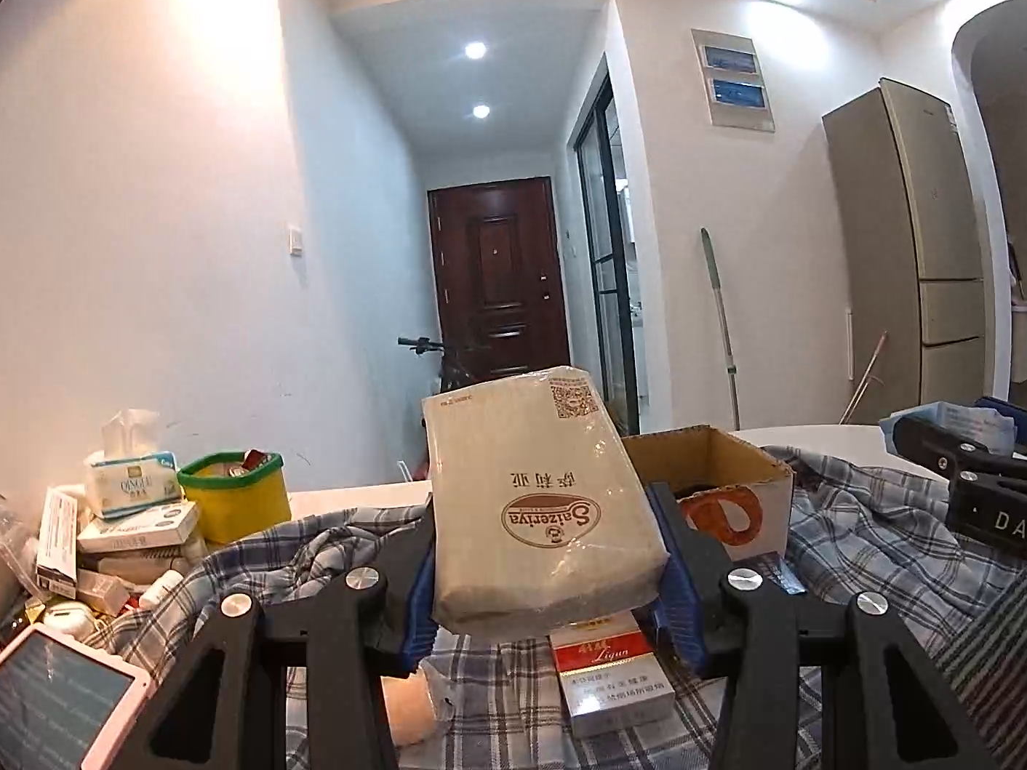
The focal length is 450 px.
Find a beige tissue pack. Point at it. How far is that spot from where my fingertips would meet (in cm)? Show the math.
Where the fingertips would meet: at (552, 493), depth: about 13.1 cm
Beige tissue pack: at (543, 504), depth: about 9.7 cm
Forward = object depth - fingertip depth = 9.7 - 13.1 = -3.4 cm
Right of the fingertips: about -0.2 cm
Down from the fingertips: about -0.6 cm
Straight-line distance = sqrt(forward^2 + right^2 + down^2) = sqrt((-3.4)^2 + (-0.2)^2 + (-0.6)^2) = 3.5 cm
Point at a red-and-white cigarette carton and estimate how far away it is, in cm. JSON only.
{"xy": [612, 674], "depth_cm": 20.3}
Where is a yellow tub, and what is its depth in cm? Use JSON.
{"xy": [238, 496], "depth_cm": 38.5}
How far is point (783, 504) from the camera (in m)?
0.265
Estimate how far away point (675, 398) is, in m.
1.671
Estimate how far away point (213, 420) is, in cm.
75.6
